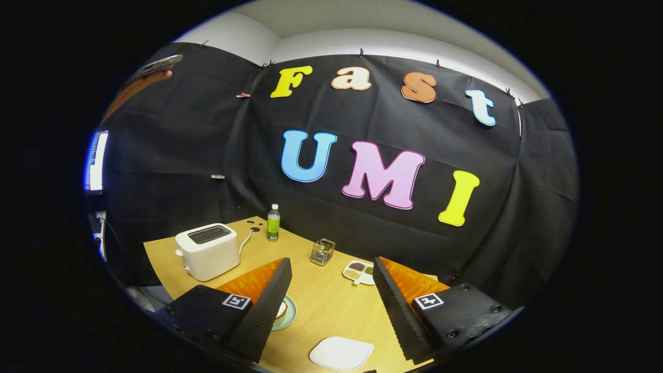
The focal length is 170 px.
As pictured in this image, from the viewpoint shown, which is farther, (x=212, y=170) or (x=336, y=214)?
(x=212, y=170)

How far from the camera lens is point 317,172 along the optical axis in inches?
34.08

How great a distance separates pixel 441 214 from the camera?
0.682 m

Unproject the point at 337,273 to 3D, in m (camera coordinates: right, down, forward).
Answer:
(0.006, 0.372, 0.619)

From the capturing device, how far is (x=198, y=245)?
1.127ft

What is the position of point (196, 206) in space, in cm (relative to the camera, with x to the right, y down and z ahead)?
(-99.2, 10.7, 89.3)

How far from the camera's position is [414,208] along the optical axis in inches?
28.35

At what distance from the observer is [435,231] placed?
695 mm

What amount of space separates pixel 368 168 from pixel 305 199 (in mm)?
378

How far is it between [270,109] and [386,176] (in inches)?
35.28

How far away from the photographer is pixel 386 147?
735mm

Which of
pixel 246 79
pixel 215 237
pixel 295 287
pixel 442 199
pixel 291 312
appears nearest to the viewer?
pixel 291 312

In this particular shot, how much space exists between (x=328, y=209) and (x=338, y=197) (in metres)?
0.094

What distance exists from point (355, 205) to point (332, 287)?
44.8cm

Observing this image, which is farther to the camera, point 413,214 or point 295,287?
point 413,214

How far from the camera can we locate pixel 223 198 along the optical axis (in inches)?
43.41

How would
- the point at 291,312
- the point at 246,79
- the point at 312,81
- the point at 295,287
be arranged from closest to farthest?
1. the point at 291,312
2. the point at 295,287
3. the point at 312,81
4. the point at 246,79

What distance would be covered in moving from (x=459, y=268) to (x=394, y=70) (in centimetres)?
130.3

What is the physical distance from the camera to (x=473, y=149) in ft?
1.935

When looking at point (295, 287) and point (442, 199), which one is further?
point (442, 199)

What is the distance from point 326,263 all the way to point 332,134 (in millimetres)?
708

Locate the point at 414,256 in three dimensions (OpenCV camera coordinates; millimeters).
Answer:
(390, 362, 736)

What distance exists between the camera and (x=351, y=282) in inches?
22.45
